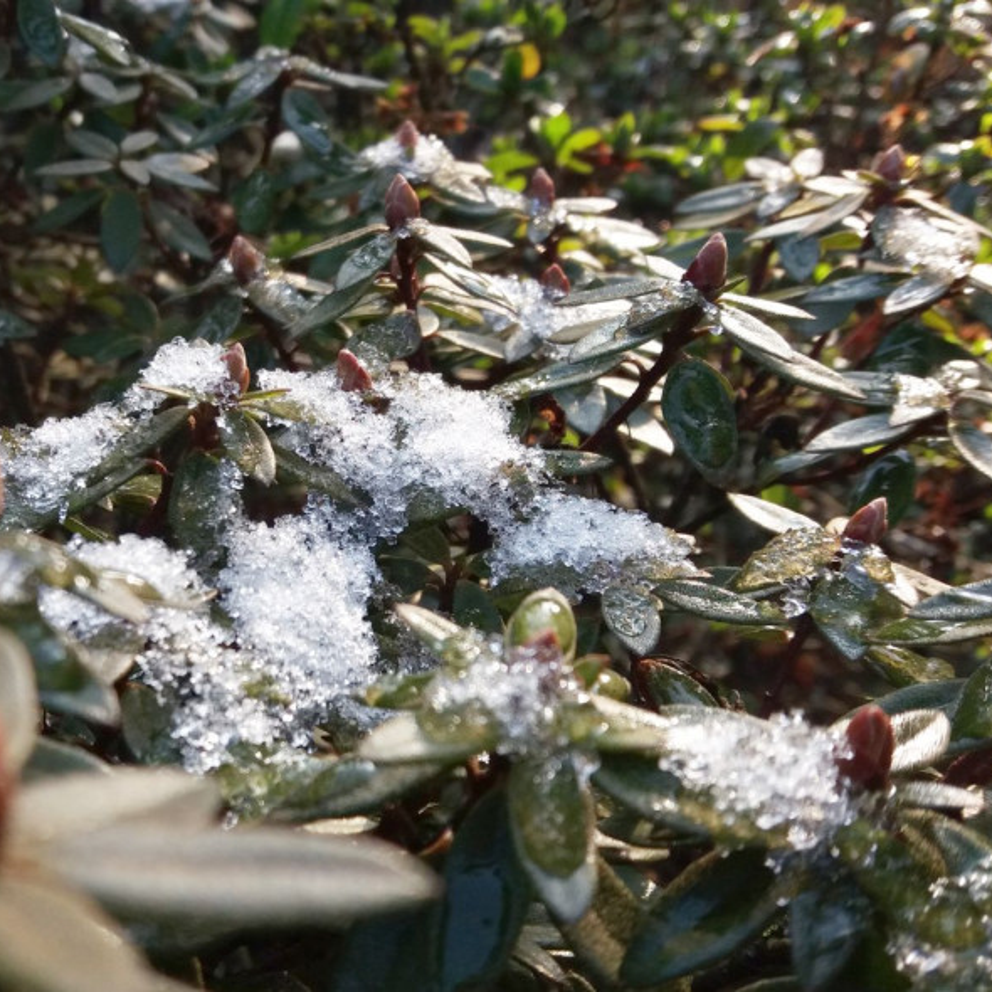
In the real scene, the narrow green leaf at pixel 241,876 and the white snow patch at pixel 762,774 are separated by 9.1 centimetres, point to point.
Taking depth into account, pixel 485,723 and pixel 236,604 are 6.6 centimetres apart.
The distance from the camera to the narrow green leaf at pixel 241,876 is 16.7 centimetres.
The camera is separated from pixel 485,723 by 22.1 centimetres.
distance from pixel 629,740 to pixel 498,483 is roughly 9.0 centimetres
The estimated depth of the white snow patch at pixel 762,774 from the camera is 22.8 centimetres.
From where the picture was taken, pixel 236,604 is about 27.5 centimetres away.
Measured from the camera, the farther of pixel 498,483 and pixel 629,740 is pixel 498,483.
